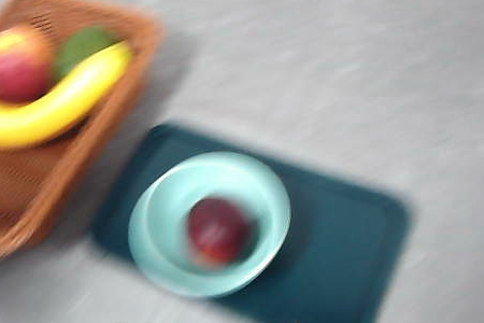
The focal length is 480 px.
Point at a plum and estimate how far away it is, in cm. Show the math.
Pixel: (219, 225)
Edges: (218, 197), (218, 266)
Apparent span = 266 - 197 = 69 px
Physical span ≈ 5.6 cm
Distance from the camera = focal length · physical span / apparent span = 480 · 5.6 / 69 = 39.0 cm
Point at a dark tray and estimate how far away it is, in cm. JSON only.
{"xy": [324, 282], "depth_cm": 41.0}
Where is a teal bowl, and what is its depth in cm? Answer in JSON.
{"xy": [233, 177], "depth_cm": 41.7}
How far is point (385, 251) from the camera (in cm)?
41.1
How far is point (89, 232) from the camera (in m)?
0.466
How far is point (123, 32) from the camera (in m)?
0.506
